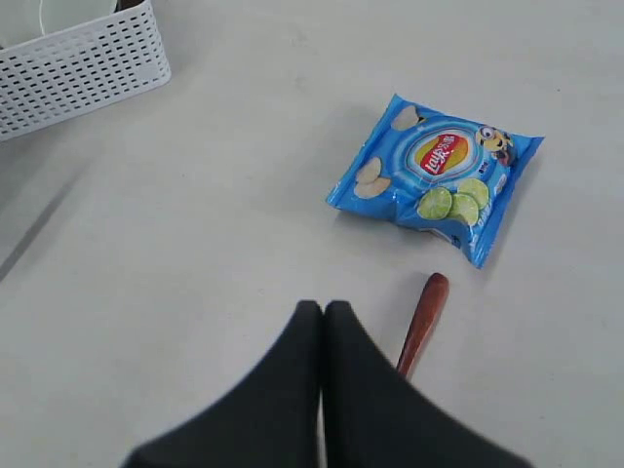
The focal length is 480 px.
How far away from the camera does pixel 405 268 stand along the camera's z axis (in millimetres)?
362

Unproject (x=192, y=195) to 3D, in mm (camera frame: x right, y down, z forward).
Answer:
(-100, -17, 406)

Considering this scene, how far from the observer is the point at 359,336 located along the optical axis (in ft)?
0.317

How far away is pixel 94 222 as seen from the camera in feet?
1.301

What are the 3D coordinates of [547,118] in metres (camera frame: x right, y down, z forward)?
(0.210, -0.086, 0.430)

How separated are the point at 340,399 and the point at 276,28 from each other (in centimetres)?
49.1

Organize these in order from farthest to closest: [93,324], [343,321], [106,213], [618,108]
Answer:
[618,108]
[106,213]
[93,324]
[343,321]

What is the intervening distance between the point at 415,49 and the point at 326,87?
0.102 meters

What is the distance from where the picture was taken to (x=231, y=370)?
1.080ft

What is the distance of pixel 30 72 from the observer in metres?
0.401

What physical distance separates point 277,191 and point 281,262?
67mm

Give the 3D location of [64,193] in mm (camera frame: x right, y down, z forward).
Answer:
(-210, -19, 413)

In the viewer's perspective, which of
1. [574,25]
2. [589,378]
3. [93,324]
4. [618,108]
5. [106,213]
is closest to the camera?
[589,378]

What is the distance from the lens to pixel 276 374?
8.1cm

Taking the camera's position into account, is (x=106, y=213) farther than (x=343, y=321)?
Yes

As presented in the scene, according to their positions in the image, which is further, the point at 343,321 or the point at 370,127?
the point at 370,127

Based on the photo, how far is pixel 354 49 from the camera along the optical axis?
19.23 inches

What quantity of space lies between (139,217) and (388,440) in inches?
14.54

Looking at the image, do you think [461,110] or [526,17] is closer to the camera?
[461,110]

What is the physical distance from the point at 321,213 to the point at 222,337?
124 millimetres

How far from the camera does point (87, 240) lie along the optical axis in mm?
388

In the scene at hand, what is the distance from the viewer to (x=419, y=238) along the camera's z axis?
375 mm

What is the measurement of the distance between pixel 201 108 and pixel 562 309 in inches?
13.65
